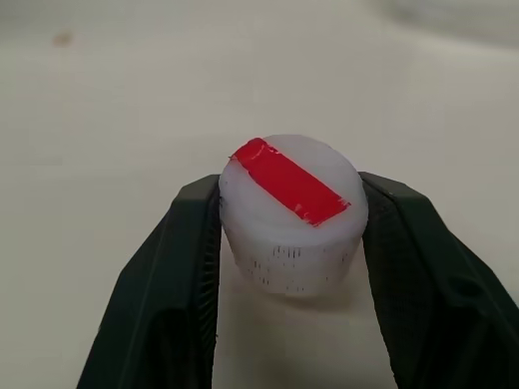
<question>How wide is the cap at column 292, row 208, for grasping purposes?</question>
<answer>3.1 cm</answer>
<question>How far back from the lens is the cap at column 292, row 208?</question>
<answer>8.1 cm</answer>
